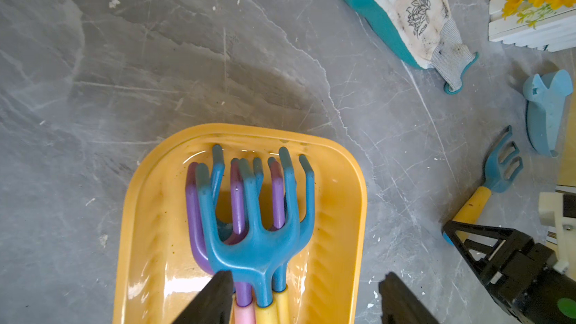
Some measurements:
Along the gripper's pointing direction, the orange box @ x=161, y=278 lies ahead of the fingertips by 6.3 cm.
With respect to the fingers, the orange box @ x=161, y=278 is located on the left.
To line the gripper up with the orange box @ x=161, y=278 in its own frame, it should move 11.5 cm left and 8.2 cm down.
